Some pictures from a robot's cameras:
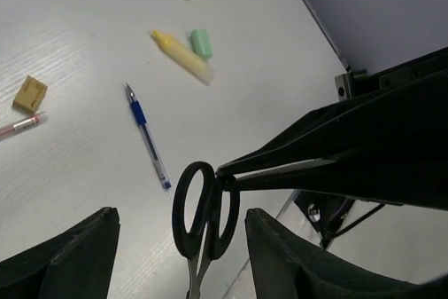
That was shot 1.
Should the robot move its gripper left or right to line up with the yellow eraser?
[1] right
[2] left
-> 2
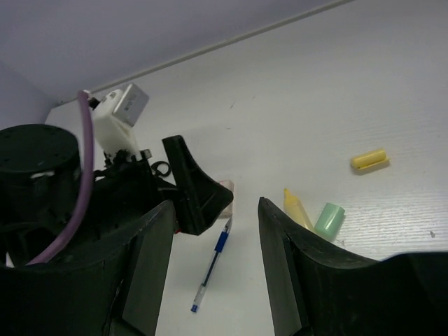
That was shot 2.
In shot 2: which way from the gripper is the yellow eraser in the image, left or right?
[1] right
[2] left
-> 1
